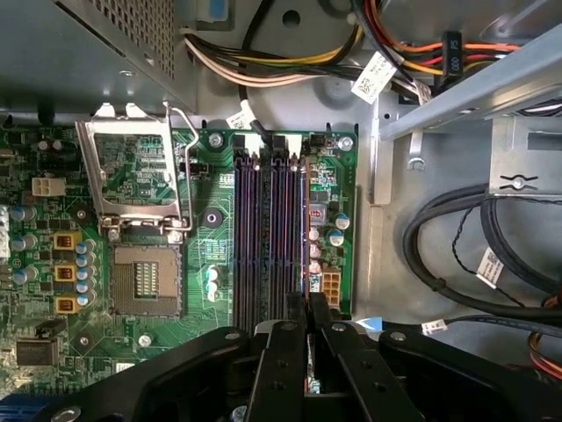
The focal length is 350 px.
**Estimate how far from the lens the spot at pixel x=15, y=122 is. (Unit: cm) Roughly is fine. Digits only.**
20

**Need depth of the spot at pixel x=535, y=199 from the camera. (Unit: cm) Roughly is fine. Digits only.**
15

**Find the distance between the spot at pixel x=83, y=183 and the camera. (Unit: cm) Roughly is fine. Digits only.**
19

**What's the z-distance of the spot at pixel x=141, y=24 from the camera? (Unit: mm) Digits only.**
123

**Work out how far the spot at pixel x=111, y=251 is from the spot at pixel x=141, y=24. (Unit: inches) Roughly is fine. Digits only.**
5

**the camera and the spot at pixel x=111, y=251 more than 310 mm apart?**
No

